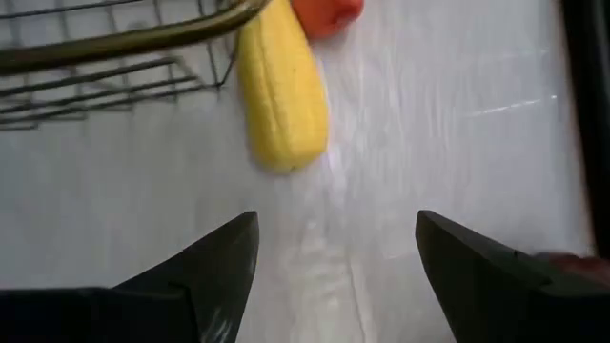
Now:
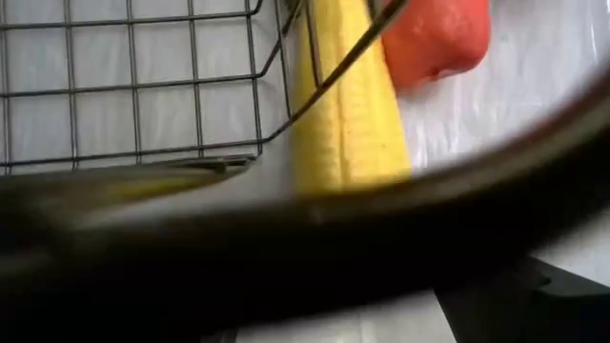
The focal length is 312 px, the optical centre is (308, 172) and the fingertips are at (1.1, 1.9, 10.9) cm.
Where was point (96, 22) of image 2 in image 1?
[82, 5]
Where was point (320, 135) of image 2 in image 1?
[253, 71]
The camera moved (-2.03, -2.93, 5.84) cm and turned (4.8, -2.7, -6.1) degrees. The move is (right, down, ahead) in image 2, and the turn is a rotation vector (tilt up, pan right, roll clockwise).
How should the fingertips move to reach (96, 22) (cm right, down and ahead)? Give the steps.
Same point in image 1: (82, 5)
Lens distortion: small
With the camera's turn undone = (82, 5) rotated by (-4.8, 2.7, 6.1) degrees = (128, 21)
Disparity in x = 128 - 96 = 32 px
Pixels from centre = 128 - 308 = -180 px
Depth = (focal length × move right - pixels from centre × move ahead) / disparity = (312 × (-2.03) - (-180) × 5.84) / 32 = (-633.36 - (-1051.2)) / 32 = 417.84 / 32 = 13.1 cm
Right of the camera ≈ -9.1 cm
Down from the camera ≈ -6.4 cm
Offset = (right, down, depth) - fingertips = (-9.1, -6.4, 13.1) - (1.1, 1.9, 10.9) = (-10.2, -8.3, 2.2) cm
Would closing now pinch that exact spot? no
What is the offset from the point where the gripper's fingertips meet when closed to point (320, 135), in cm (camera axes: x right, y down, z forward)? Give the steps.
Same point in image 1: (253, 71)
Lens distortion: small
With the camera's turn undone = (253, 71) rotated by (-4.8, 2.7, 6.1) degrees = (278, 95)
Disparity in x = 278 - 320 = -42 px
Pixels from centre = 278 - 308 = -30 px
Depth = (focal length × move right - pixels from centre × move ahead) / disparity = (312 × (-2.03) - (-30) × 5.84) / (-42) = (-633.36 - (-175.2)) / (-42) = -458.16 / (-42) = 10.9 cm
Right of the camera = (x - centre x) × depth / focal length = (320 - 308) × 10.9 / 312 = 0.4 cm
Down from the camera = (y - centre y) × depth / focal length = (135 - 172) × 10.9 / 312 = -1.3 cm
Offset = (right, down, depth) - fingertips = (0.4, -1.3, 10.9) - (1.1, 1.9, 10.9) = (-0.7, -3.2, 0.0) cm
Would closing now pinch that exact spot? no
